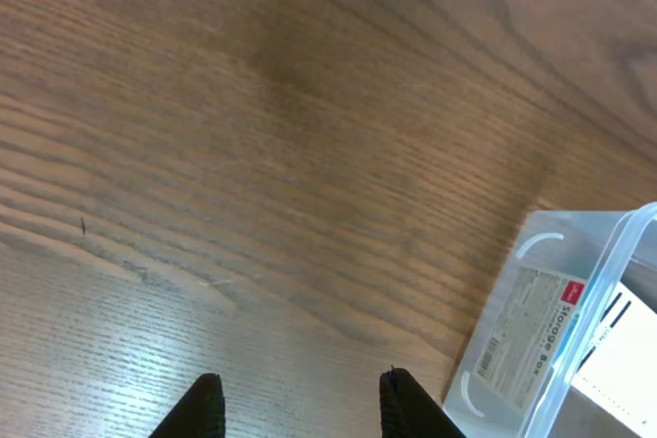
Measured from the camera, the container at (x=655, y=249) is 33.2 cm away.
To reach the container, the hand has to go right.
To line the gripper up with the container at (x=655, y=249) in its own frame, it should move 25.9 cm to the right and 8.1 cm down.
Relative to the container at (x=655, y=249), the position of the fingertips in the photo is lower.
